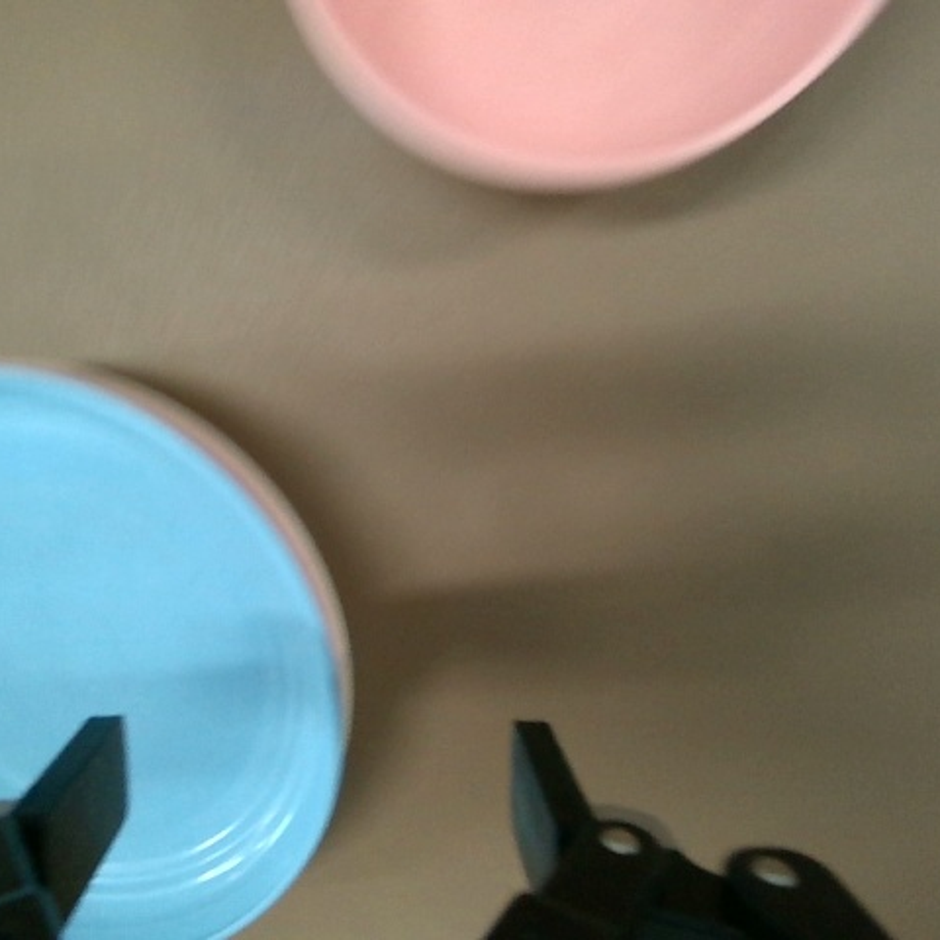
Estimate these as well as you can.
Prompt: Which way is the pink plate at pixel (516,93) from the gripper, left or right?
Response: right

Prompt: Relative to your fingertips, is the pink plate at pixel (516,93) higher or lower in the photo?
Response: higher

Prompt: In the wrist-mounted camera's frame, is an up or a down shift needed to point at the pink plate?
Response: up

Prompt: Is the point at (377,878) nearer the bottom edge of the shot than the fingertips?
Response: yes

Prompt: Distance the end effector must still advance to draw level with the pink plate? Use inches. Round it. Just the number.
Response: 2

